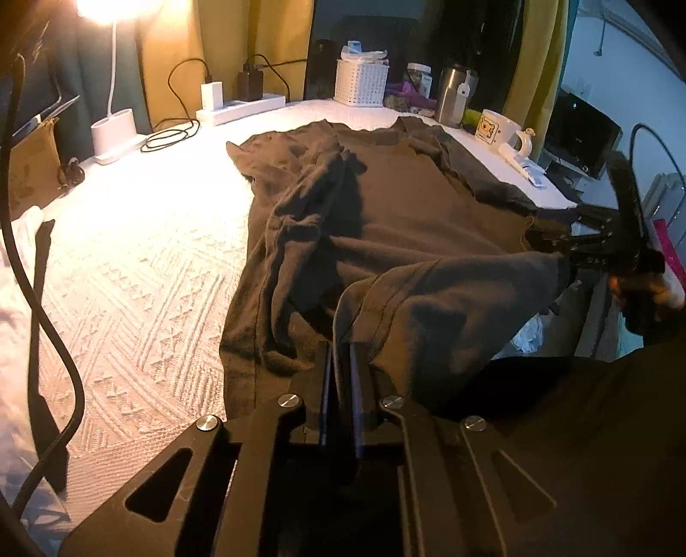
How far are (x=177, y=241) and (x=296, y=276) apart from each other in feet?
0.395

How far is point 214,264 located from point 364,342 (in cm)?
13.2

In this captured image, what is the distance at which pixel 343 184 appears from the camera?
0.245 meters

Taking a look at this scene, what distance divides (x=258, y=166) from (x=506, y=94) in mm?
1044

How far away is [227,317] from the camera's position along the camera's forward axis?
0.150 m

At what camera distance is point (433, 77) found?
0.531 metres

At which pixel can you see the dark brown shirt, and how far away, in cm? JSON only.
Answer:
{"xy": [412, 206], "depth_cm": 24.0}

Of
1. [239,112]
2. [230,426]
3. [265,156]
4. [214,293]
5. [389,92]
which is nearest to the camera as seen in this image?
[230,426]

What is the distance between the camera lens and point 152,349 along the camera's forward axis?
0.133 meters

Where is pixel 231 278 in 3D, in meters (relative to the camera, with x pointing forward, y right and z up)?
(0.175, -0.079, 0.005)

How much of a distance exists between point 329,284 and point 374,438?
11.4cm

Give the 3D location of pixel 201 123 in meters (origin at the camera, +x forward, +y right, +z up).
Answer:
(0.379, -0.269, 0.306)

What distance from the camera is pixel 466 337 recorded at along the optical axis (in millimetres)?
130

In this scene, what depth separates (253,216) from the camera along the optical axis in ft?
0.687

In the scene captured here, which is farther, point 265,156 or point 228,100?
point 228,100

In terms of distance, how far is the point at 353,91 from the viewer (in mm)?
473

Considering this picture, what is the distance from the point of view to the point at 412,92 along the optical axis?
50.6 centimetres

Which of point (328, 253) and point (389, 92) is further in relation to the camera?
point (389, 92)
